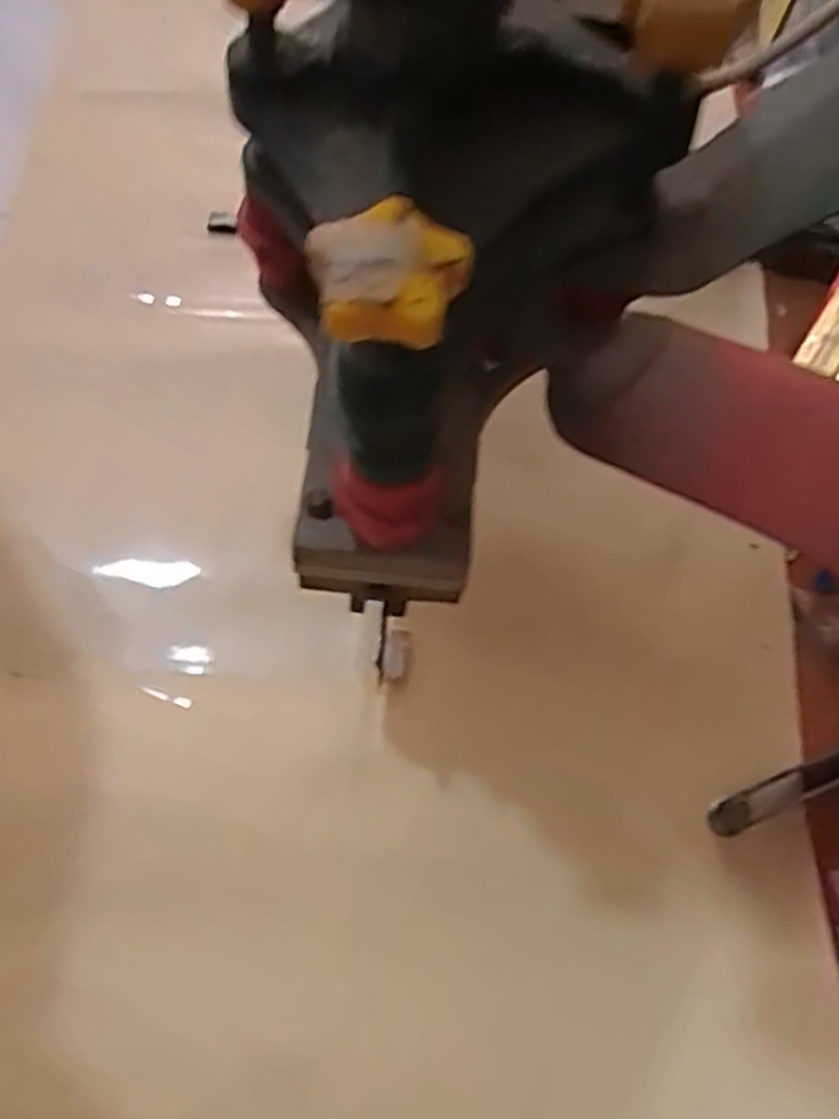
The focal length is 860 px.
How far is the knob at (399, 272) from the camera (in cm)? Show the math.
Opposite edges: (304, 254), (473, 254)
True size ≈ 4.0 cm
Size in the image = 473 - 304 = 169 px
Distance from the camera = focal length × true size / size in the image = 860 × 4.0 / 169 = 20.4 cm
